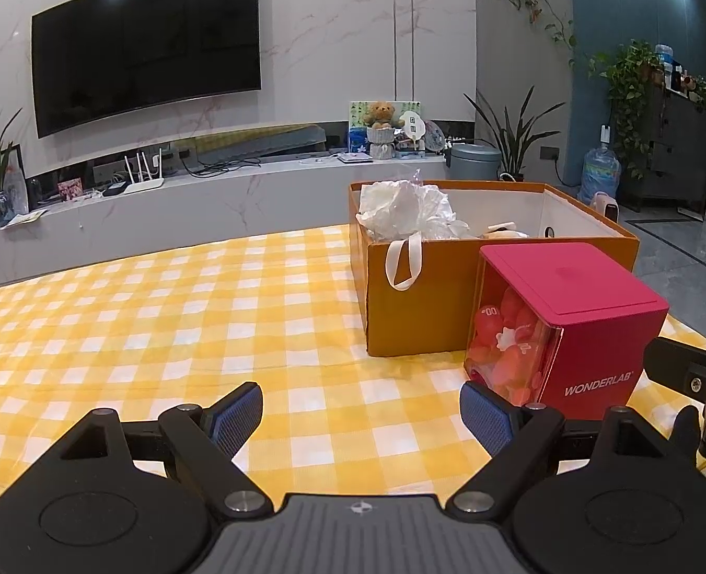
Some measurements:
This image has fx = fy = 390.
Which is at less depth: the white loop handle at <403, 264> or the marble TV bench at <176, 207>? the white loop handle
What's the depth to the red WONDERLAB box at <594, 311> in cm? about 21.1 centimetres
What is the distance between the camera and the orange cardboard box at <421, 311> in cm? about 34.6 centimetres
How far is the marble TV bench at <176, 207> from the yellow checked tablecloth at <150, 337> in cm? about 144.6 centimetres
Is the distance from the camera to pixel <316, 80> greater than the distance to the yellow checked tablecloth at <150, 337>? yes
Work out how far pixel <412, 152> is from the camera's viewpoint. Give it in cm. about 194.4 centimetres
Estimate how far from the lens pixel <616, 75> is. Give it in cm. about 190.3 centimetres
